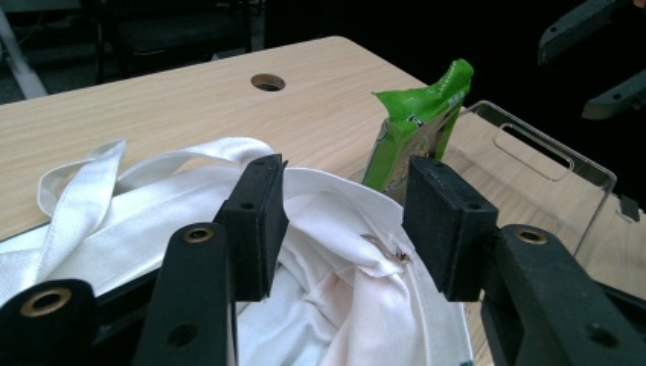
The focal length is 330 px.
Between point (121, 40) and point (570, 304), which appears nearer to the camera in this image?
point (570, 304)

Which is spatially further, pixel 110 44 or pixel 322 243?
pixel 110 44

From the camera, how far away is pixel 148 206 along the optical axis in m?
0.191

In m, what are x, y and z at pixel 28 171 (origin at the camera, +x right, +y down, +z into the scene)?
(-0.262, -0.010, 0.291)

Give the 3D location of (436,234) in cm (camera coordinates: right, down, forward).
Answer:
(3.0, 1.4, 8.8)

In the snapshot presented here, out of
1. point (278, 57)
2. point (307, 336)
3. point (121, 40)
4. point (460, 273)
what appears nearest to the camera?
point (460, 273)

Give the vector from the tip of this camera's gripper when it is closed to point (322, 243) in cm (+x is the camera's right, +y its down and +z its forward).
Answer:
(-1.0, 3.9, 11.3)

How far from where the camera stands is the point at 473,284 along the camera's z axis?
0.083m

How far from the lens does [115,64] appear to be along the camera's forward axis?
114.6 cm

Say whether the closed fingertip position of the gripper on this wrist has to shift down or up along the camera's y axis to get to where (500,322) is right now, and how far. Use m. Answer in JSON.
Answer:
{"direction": "down", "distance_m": 0.028}

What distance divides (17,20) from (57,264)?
71.92 inches

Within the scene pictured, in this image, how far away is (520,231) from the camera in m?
0.074

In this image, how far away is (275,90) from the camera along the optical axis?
1.532 ft

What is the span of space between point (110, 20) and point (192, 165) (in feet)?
2.834

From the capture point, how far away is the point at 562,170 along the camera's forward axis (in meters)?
0.466

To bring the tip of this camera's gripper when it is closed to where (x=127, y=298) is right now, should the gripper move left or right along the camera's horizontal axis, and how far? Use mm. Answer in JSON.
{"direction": "left", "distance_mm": 48}

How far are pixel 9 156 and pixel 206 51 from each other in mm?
840

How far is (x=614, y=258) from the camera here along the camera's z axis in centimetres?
36.4

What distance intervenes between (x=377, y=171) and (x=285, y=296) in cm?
11.4

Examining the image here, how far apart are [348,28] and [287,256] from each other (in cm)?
132.8

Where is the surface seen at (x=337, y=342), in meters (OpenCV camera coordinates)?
(0.010, 0.104, 0.216)

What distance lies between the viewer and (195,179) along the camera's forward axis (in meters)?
0.209

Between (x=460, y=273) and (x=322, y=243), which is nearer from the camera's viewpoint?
(x=460, y=273)

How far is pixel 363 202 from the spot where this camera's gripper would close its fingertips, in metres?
0.106

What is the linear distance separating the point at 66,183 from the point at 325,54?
436mm

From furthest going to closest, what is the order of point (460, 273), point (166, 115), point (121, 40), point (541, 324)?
point (121, 40)
point (166, 115)
point (460, 273)
point (541, 324)

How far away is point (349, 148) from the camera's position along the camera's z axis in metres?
0.407
